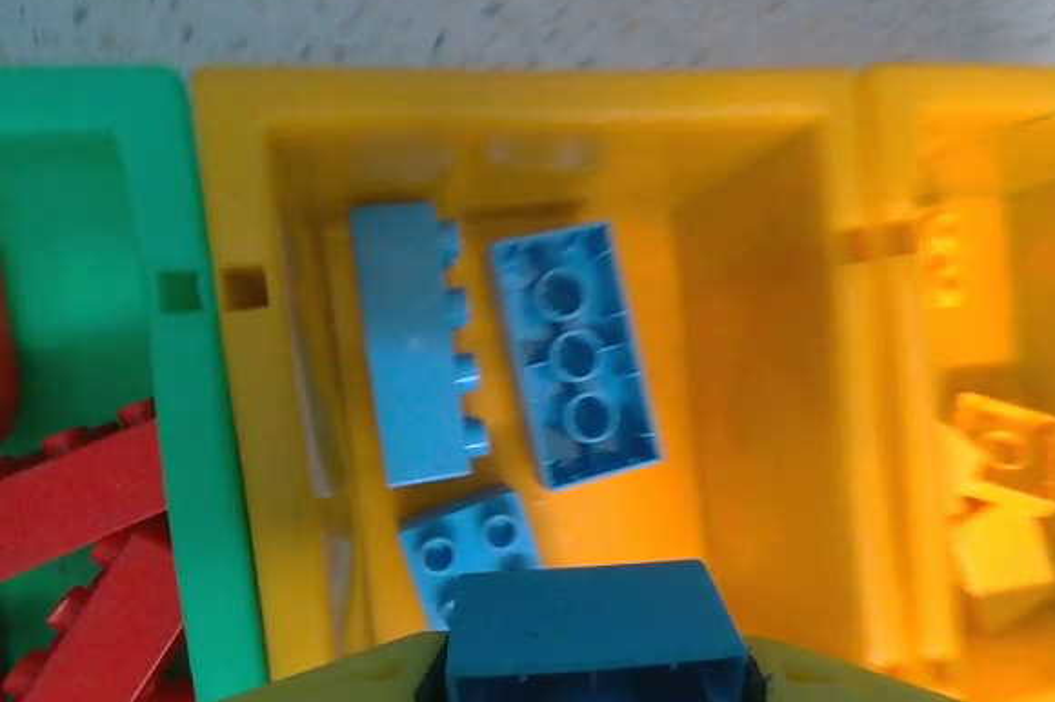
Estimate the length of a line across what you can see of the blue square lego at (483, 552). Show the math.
Actual size ≈ 3.0 cm
Edge pixels: (416, 577), (532, 535)
Size in pixels = √((532 − 416)² + (577 − 535)²) = 123 px
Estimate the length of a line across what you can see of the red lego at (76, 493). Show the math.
Actual size ≈ 2.3 cm
Edge pixels: (53, 438), (96, 538)
Size in pixels = √((96 − 53)² + (538 − 438)²) = 109 px
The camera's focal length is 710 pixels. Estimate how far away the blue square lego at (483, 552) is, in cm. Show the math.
Distance = focal length × actual size / size in pixels = 710 × 3.0 / 123 = 17.3 cm
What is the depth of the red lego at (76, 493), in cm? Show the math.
Distance = focal length × actual size / size in pixels = 710 × 2.3 / 109 = 15.0 cm
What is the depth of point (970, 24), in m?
0.234
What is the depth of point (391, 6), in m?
0.190
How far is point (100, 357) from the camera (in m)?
0.171
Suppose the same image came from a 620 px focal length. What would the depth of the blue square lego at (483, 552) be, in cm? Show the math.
Distance = focal length × actual size / size in pixels = 620 × 3.0 / 123 = 15.1 cm
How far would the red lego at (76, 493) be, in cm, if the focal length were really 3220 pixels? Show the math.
Distance = focal length × actual size / size in pixels = 3220 × 2.3 / 109 = 67.9 cm
